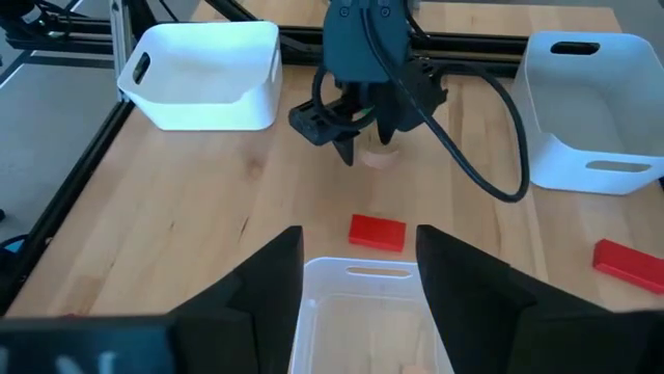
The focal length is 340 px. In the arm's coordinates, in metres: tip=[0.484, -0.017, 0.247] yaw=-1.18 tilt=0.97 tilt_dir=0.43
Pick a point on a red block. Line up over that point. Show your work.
Red block: pixel (635, 266)
Spot straight below the gripper: (357, 357)
Offset right in the picture ~ 0.281 m
Offset up in the picture ~ 0.077 m
Picture right, in the arm's axes = (cos(yaw), sin(yaw)) = (cos(-1.18), sin(-1.18)) = (0.381, -0.925)
Picture up, in the arm's axes = (-sin(yaw), cos(yaw)) = (0.925, 0.381)
Move = offset right * picture right + offset up * picture up = 0.281 * (0.381, -0.925) + 0.077 * (0.925, 0.381) = (0.178, -0.231) m
New position = tip + move = (0.484, -0.017) + (0.178, -0.231) = (0.662, -0.248) m
Length of the move = sqrt(0.178**2 + (-0.231)**2) = 0.292 m
Lined up already (within 0.02 m)? 0.292 >= 0.02, so no
